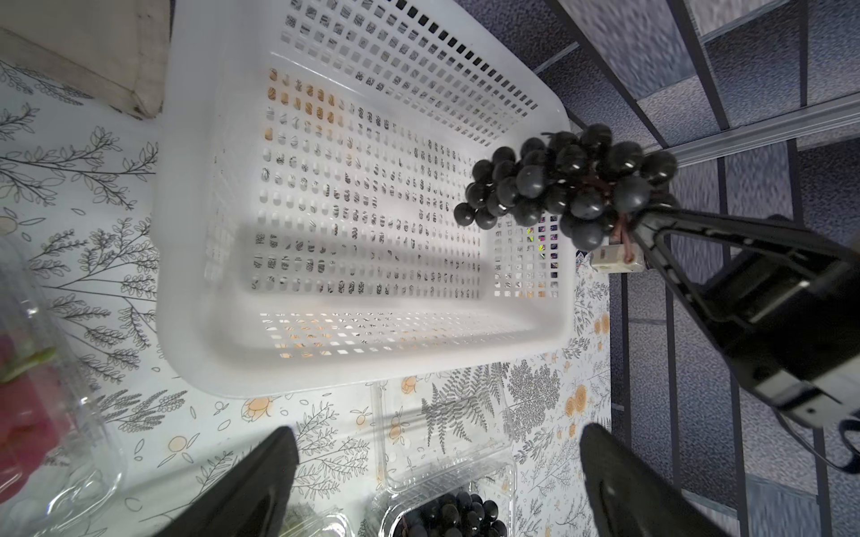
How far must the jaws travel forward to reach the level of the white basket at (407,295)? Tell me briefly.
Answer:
8.1 in along the approach axis.
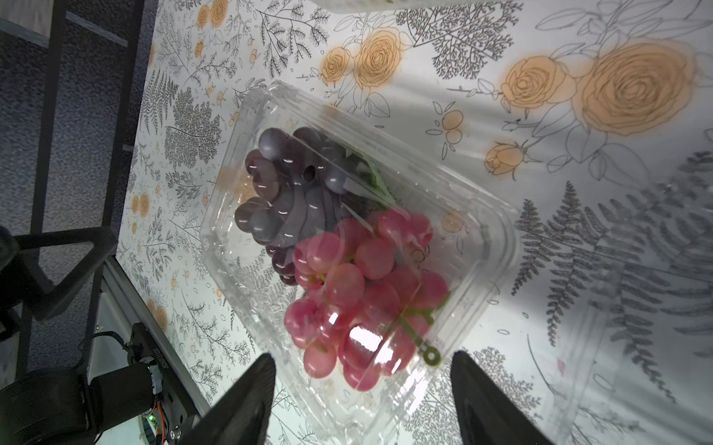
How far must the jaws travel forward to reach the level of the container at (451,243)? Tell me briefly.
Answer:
2.8 in along the approach axis.
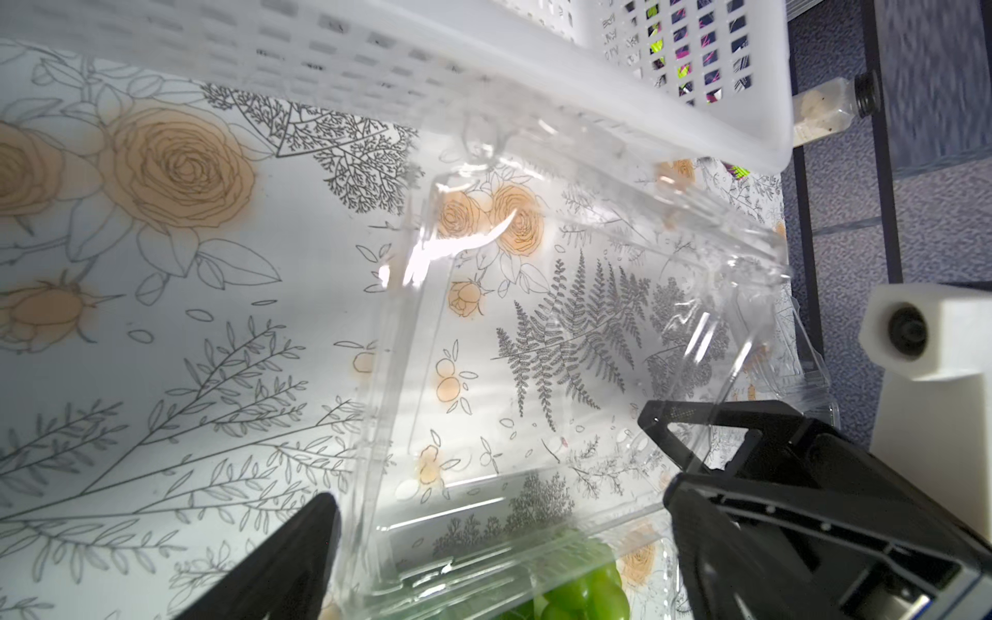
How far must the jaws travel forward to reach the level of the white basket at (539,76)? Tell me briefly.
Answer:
1.1 in along the approach axis.
